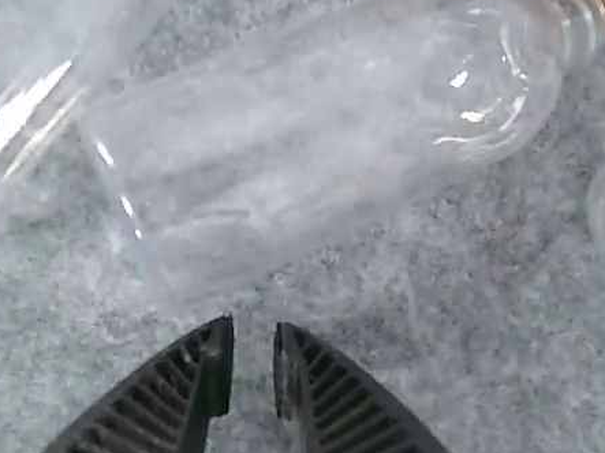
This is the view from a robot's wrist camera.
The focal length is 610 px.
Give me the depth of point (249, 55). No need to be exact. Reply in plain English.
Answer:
Point (249, 55) lies at roughly 147 mm from the camera.
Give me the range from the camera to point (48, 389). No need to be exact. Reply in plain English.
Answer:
From the viewpoint of this photo, point (48, 389) is 130 mm away.
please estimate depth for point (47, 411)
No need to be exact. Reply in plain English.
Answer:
The camera sees point (47, 411) at a depth of 130 mm.
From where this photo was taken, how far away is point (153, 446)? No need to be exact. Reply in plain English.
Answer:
In this image, the depth of point (153, 446) is roughly 92 mm.
